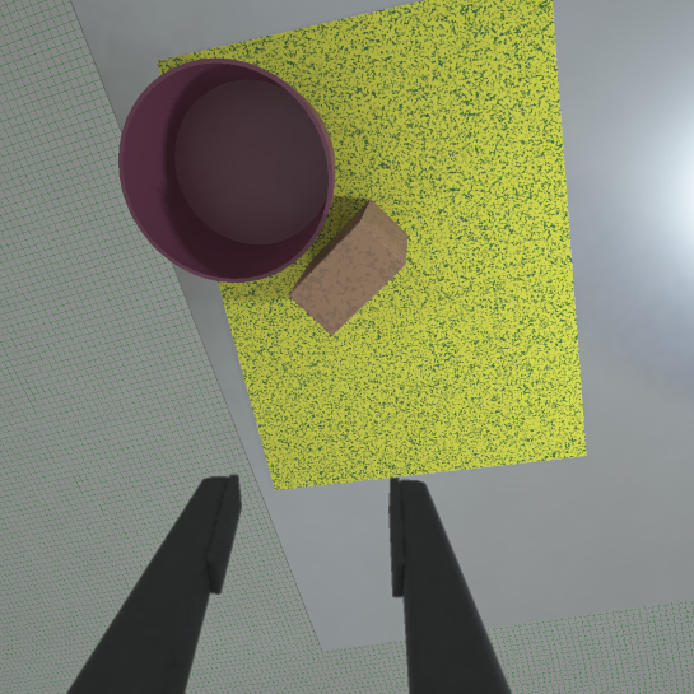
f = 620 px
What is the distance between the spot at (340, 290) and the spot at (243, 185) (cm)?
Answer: About 14.8 cm.
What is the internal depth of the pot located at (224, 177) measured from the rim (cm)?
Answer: About 8.0 cm.
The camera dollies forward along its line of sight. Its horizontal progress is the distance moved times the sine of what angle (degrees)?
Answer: About 23 degrees.
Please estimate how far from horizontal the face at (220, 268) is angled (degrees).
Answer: About 85 degrees.
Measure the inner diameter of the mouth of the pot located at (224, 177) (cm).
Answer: About 14.7 cm.
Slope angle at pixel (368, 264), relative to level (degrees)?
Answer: About 0 degrees.
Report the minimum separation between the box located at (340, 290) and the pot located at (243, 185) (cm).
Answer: About 1.1 cm.
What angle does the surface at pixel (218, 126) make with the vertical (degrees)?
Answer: About 90 degrees.
